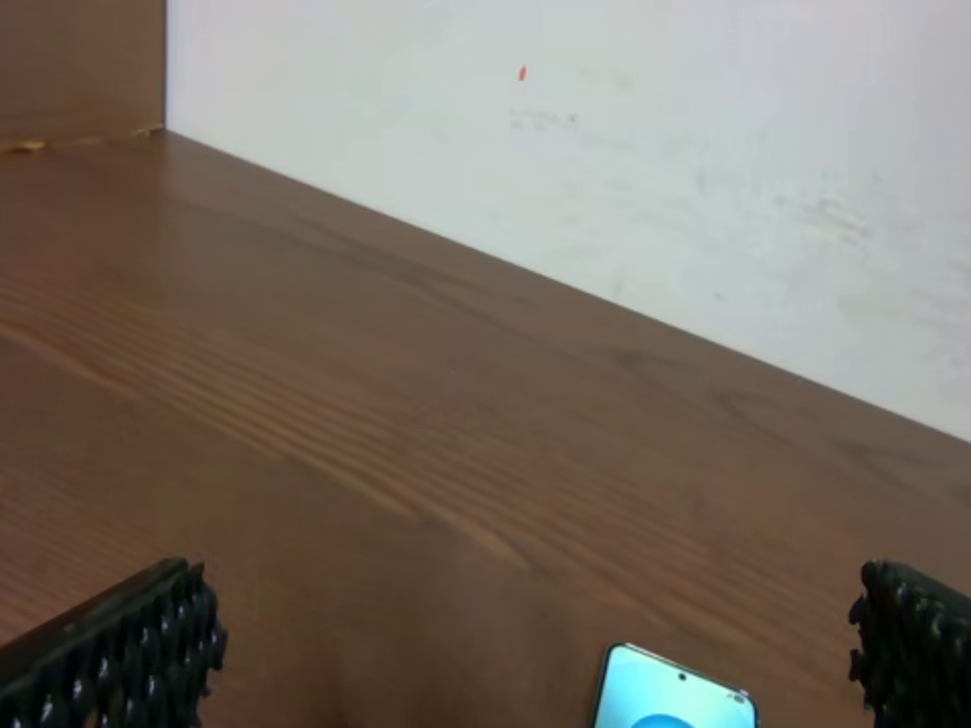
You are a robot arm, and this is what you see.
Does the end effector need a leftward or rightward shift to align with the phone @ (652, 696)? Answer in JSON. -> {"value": "right"}
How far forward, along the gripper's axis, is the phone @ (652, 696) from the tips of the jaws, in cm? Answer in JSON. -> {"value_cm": 11.3}
